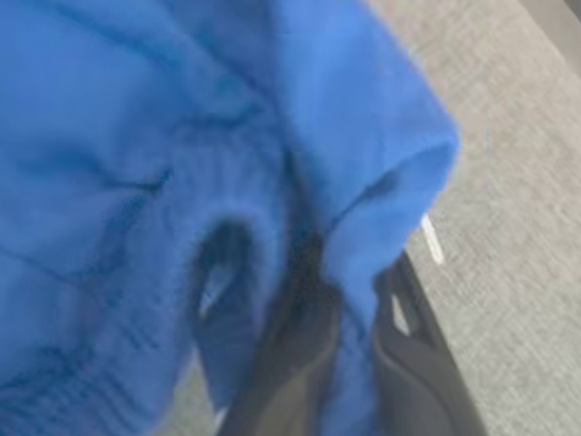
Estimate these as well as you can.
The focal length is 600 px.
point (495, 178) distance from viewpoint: 0.170 m
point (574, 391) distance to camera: 0.166 m
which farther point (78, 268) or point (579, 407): Point (579, 407)
